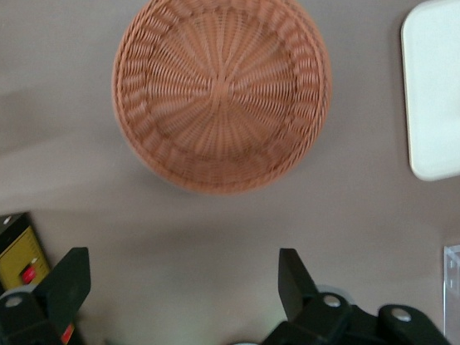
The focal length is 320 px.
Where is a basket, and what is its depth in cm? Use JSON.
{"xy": [220, 83], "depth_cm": 47.0}
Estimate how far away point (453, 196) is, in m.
0.533
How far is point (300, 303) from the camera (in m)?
0.113
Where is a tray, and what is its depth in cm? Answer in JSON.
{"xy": [441, 87], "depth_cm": 47.7}
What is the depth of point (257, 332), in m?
0.627
